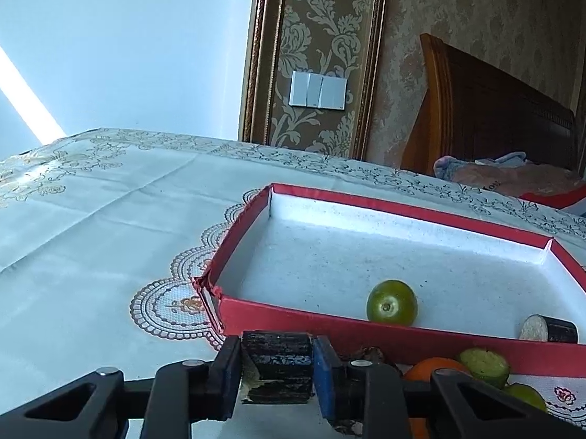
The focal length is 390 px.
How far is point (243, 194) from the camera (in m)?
0.445
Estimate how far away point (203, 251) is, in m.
0.318
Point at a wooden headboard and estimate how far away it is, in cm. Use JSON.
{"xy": [477, 111], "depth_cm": 125.4}
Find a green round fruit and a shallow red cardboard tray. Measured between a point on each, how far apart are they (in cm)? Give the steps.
Green round fruit: pixel (392, 303), depth ≈ 23.0 cm
Shallow red cardboard tray: pixel (404, 345), depth ≈ 20.2 cm
Gap across the image ≈ 2.0 cm
Depth gap = 23.0 − 20.2 = 2.8 cm
Distance = √(gap across the image² + depth gap²) = √(2.0² + 2.8²) = 3.4 cm
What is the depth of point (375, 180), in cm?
57.8
